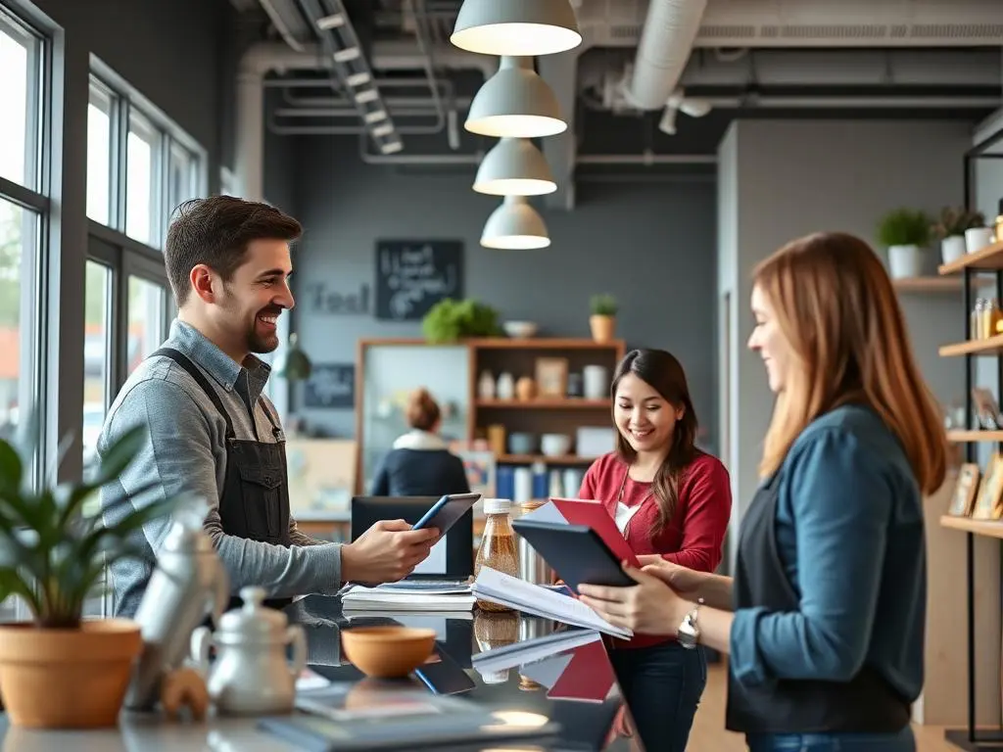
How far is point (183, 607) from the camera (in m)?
1.518
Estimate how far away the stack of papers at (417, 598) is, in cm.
268.0
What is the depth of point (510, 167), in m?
4.535
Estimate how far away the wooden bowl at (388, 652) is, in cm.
177.9
